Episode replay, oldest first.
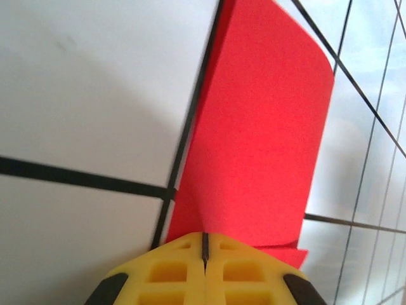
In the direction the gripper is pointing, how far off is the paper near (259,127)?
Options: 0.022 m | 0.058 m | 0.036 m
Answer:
0.036 m
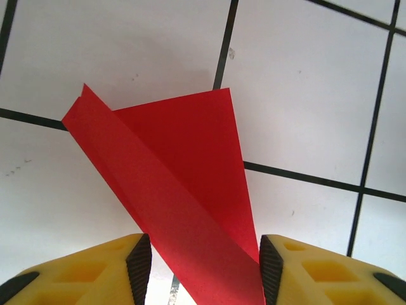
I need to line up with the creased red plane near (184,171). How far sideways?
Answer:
0.010 m to the left.
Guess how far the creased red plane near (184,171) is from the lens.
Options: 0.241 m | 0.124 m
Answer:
0.124 m
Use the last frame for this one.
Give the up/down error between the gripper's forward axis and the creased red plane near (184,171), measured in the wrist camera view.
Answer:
0.009 m up.
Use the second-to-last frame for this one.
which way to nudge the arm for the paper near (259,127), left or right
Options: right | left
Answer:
right
